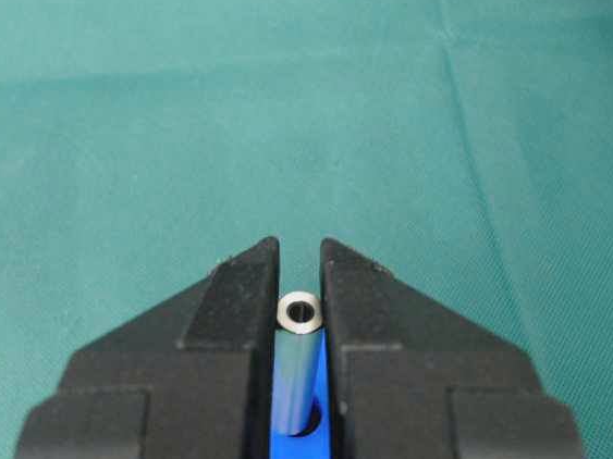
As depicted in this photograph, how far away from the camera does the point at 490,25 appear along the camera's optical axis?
0.32m

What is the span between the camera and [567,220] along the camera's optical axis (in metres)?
0.28

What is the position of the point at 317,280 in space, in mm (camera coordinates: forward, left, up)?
(263, -4, -19)

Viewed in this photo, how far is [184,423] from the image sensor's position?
3.12 inches

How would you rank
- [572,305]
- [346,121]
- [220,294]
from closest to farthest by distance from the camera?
[220,294]
[572,305]
[346,121]

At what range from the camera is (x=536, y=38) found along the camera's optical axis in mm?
317

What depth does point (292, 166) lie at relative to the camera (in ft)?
0.94

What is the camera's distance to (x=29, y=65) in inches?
12.12

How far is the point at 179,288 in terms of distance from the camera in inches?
10.27

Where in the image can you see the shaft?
(296, 372)

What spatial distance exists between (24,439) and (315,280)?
188 millimetres

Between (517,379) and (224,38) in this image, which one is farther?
(224,38)

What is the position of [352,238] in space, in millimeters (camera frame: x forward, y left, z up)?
(271, -17, -4)

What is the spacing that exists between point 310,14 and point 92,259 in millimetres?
148

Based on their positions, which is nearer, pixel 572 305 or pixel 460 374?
pixel 460 374

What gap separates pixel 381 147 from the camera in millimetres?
290

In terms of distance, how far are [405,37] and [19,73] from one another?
170mm

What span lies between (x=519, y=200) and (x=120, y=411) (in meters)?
0.23
